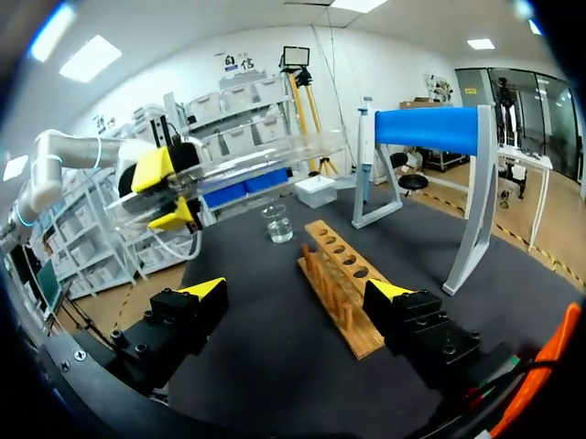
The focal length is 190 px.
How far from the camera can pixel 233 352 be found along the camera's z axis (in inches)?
9.10

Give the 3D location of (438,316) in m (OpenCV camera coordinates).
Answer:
(0.059, 0.043, 0.056)

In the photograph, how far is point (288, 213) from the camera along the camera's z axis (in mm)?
649

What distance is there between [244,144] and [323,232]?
1.553m

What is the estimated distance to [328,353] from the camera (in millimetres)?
207

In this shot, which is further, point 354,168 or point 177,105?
point 354,168

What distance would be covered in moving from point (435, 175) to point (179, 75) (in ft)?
12.752

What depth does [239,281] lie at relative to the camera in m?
0.393

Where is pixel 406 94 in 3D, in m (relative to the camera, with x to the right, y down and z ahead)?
(1.988, -2.172, 2.610)

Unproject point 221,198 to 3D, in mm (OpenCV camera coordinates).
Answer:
(-726, -142, 1749)

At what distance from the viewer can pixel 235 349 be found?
236mm

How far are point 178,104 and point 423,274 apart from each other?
238.7 cm

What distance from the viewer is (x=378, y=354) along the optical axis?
0.183 meters

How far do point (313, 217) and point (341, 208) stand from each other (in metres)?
0.090

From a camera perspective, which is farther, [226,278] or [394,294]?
[226,278]

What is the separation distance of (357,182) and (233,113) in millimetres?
1583

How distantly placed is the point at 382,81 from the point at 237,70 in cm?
225.5

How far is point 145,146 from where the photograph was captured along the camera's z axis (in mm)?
1402

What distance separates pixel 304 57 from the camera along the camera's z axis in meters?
1.366

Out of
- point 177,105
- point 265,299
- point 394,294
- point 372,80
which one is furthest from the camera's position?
point 372,80

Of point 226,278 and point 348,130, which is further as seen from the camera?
point 348,130

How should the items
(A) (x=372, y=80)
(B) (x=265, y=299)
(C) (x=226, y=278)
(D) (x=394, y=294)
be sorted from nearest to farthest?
(D) (x=394, y=294), (B) (x=265, y=299), (C) (x=226, y=278), (A) (x=372, y=80)

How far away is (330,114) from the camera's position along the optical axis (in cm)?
235.7
